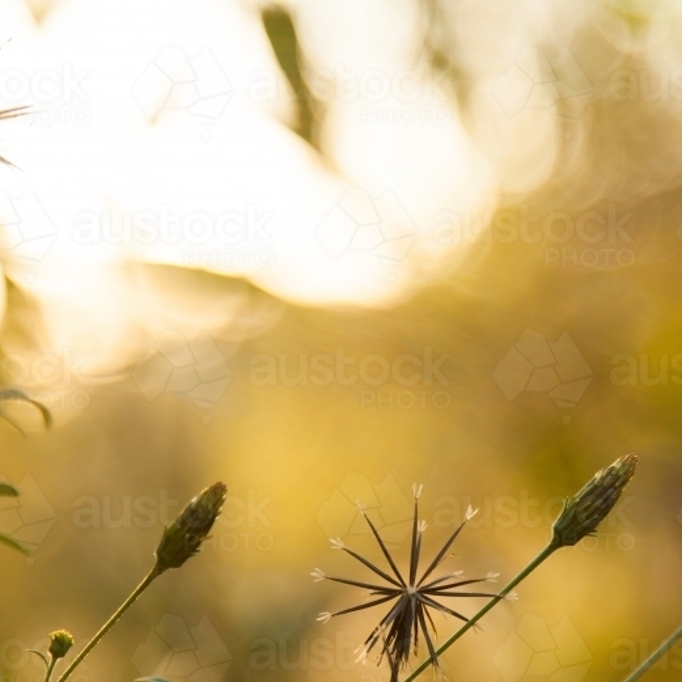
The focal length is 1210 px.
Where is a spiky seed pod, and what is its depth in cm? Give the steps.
Position in the image: (407, 592)
Endpoints: (392, 669), (420, 487)
Span in pixels = √((420 − 392)² + (669 − 487)²) = 184 px
Real span ≈ 2.5 cm
Depth = focal length × real span / span in pixels = 1210 × 2.5 / 184 = 16.4 cm
